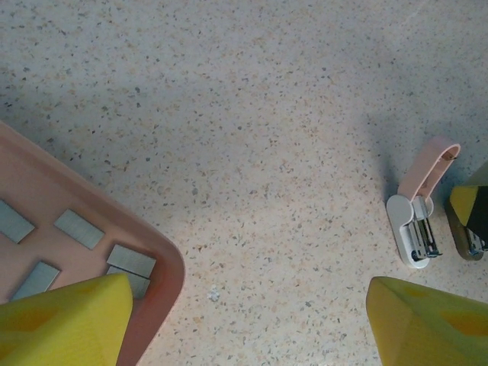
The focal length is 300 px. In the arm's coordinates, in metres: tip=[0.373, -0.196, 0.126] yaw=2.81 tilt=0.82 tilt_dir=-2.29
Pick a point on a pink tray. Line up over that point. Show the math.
Pink tray: pixel (164, 278)
Where the gripper would land: (184, 277)
Offset right in the image ≈ -0.015 m
Offset up in the image ≈ -0.001 m
Image right, in the arm's axes = (cos(yaw), sin(yaw)) = (cos(2.81), sin(2.81)) = (-0.946, 0.326)
Image up, in the arm's axes = (-sin(yaw), cos(yaw)) = (-0.326, -0.946)
Move = offset right · image right + offset up · image up = -0.015 · (-0.946, 0.326) + (-0.001) · (-0.326, -0.946) = (0.015, -0.004) m
Target = tip + move = (0.373, -0.196) + (0.015, -0.004) = (0.388, -0.200) m
Distance to move = √(0.015² + (-0.004)²) = 0.016 m
Lined up before moving (within 0.02 m)? 0.016 < 0.02, so yes
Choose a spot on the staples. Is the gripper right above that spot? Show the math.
Staples: pixel (78, 229)
Where the gripper would land: (184, 277)
Offset right in the image ≈ -0.065 m
Offset up in the image ≈ 0.027 m
Image right, in the arm's axes = (cos(yaw), sin(yaw)) = (cos(2.81), sin(2.81)) = (-0.946, 0.326)
Image up, in the arm's axes = (-sin(yaw), cos(yaw)) = (-0.326, -0.946)
Move = offset right · image right + offset up · image up = -0.065 · (-0.946, 0.326) + 0.027 · (-0.326, -0.946) = (0.053, -0.047) m
Target = tip + move = (0.373, -0.196) + (0.053, -0.047) = (0.426, -0.243) m
Distance to move = √(0.053² + (-0.047)²) = 0.071 m
Lined up (within 0.02 m)? 0.071 ≥ 0.02, so no
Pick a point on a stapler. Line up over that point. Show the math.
Stapler: pixel (402, 221)
Where the gripper would land: (184, 277)
Offset right in the image ≈ 0.180 m
Offset up in the image ≈ 0.044 m
Image right, in the arm's axes = (cos(yaw), sin(yaw)) = (cos(2.81), sin(2.81)) = (-0.946, 0.326)
Image up, in the arm's axes = (-sin(yaw), cos(yaw)) = (-0.326, -0.946)
Move = offset right · image right + offset up · image up = 0.180 · (-0.946, 0.326) + 0.044 · (-0.326, -0.946) = (-0.185, 0.017) m
Target = tip + move = (0.373, -0.196) + (-0.185, 0.017) = (0.188, -0.179) m
Distance to move = √((-0.185)² + 0.017²) = 0.186 m
Lined up before moving (within 0.02 m)? 0.186 ≥ 0.02, so no
